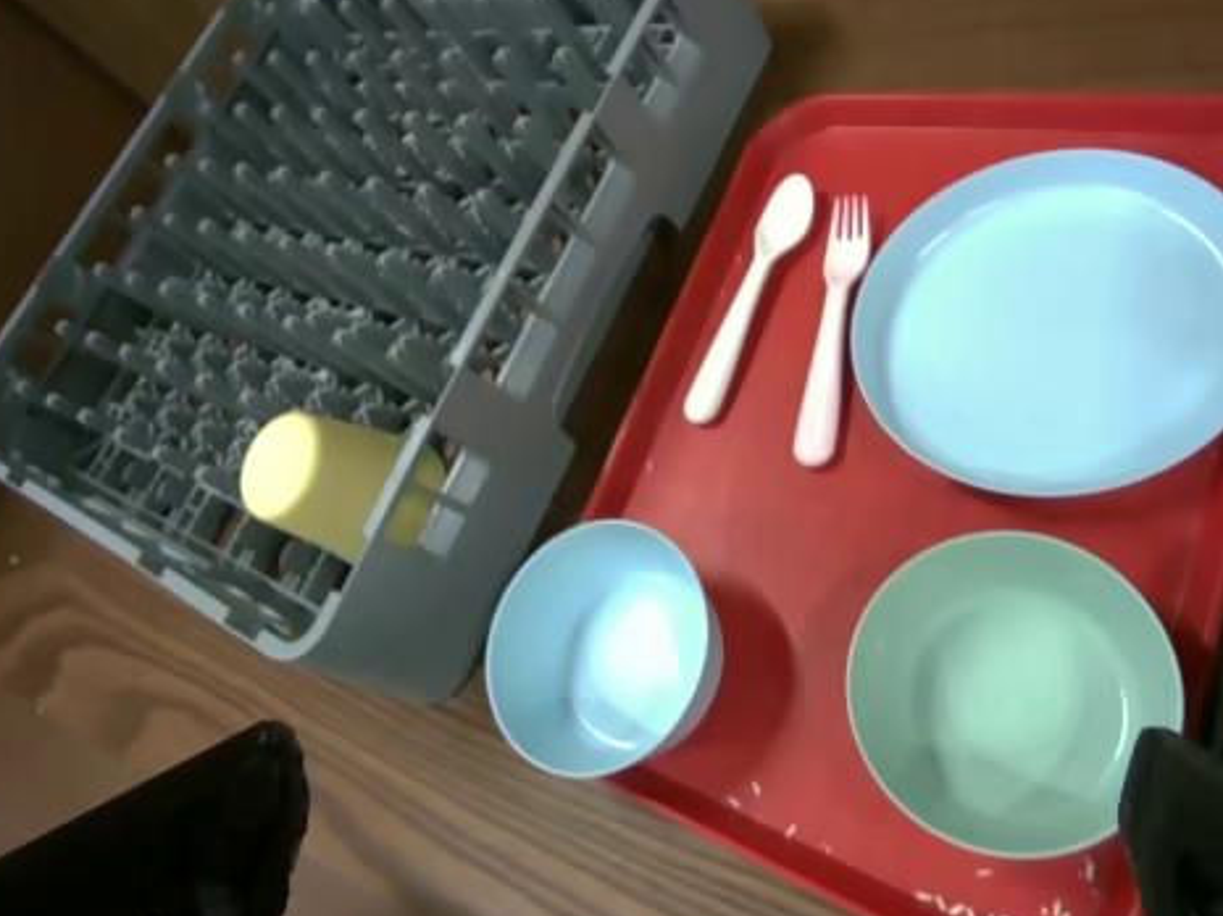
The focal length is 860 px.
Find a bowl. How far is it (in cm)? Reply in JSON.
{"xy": [1016, 677], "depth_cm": 35.6}
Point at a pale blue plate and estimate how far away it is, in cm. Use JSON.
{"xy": [1069, 327], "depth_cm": 40.5}
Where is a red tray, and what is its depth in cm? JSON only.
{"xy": [800, 535], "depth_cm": 42.3}
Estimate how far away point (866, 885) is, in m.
0.35
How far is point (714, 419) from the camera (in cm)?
47.1
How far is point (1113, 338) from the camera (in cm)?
39.4
